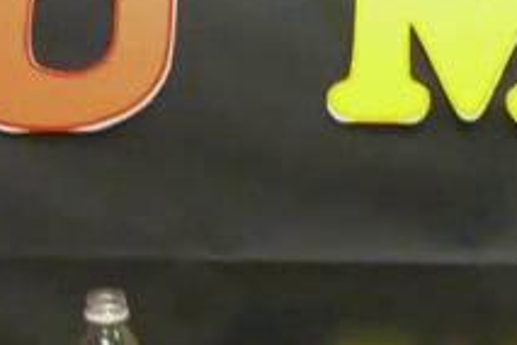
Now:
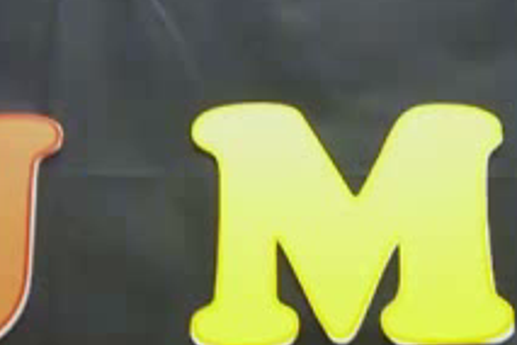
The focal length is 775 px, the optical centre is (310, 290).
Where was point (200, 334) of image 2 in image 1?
[336, 105]
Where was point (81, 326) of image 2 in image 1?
[219, 99]
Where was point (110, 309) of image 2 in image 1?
[248, 84]
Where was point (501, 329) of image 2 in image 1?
out of view
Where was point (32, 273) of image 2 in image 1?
[174, 48]
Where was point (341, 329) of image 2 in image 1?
[468, 106]
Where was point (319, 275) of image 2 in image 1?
[449, 57]
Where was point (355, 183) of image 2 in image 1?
out of view
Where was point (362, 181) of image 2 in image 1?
out of view
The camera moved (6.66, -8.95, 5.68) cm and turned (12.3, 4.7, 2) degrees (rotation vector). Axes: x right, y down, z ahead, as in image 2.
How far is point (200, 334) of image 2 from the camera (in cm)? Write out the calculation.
Match in image 1: (336, 105)
Lens distortion: too large to triangulate
Depth by eye ≈ 78.1 cm
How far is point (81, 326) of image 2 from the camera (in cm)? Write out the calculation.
Match in image 1: (219, 99)
Lens distortion: too large to triangulate
Depth by eye ≈ 77.2 cm
